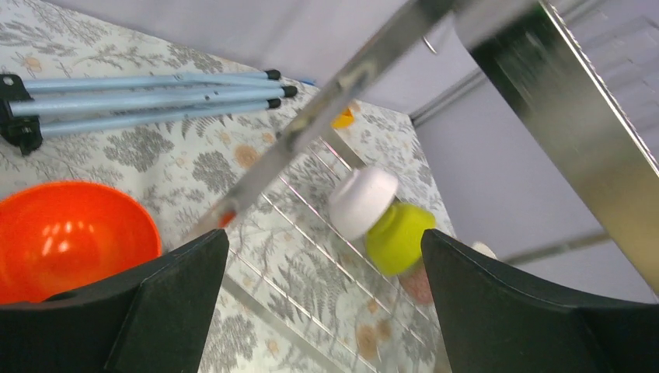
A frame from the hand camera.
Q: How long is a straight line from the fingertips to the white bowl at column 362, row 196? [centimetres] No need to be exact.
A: 27 cm
